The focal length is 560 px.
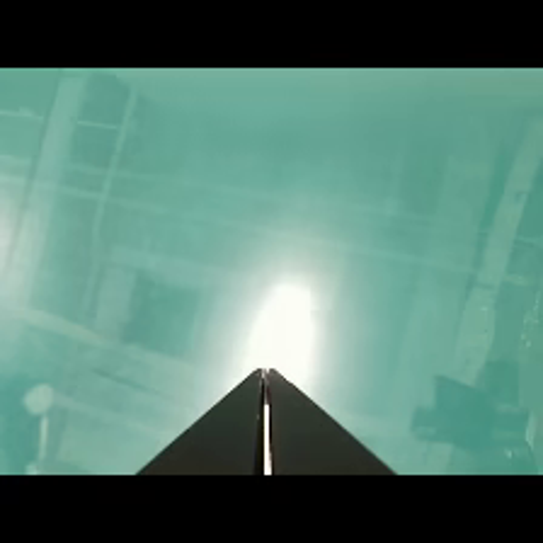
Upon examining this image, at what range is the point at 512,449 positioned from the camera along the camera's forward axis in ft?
1.120

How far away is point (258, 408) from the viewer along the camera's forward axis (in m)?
0.135

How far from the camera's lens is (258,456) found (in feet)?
0.382

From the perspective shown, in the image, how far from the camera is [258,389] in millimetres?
148

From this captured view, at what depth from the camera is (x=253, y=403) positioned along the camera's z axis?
139 millimetres

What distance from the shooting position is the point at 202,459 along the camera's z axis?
10.8 cm

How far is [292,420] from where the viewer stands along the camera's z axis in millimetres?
132

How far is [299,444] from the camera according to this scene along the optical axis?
0.121 m

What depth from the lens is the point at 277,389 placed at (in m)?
0.152

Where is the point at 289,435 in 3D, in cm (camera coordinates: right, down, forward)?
(1.3, 3.1, 12.9)

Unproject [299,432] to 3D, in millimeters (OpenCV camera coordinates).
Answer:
(14, 29, 124)
